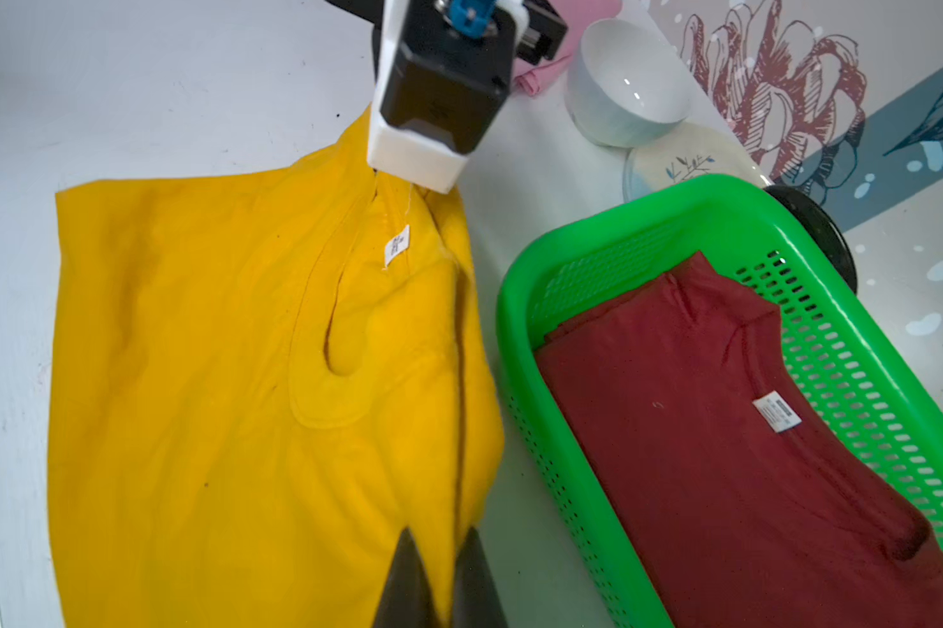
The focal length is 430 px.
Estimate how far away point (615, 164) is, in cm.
43.0
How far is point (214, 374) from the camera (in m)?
0.252
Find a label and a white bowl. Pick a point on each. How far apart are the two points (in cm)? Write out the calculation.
Label: at (773, 407), depth ~ 32.6 cm
White bowl: at (628, 80), depth ~ 43.1 cm
Gap in the image plane ~ 29.1 cm
Depth gap = 43.1 - 32.6 = 10.5 cm
Distance = sqrt(gap in the image plane**2 + depth gap**2) = sqrt(29.1**2 + 10.5**2) = 30.9 cm
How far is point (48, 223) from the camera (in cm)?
26.0
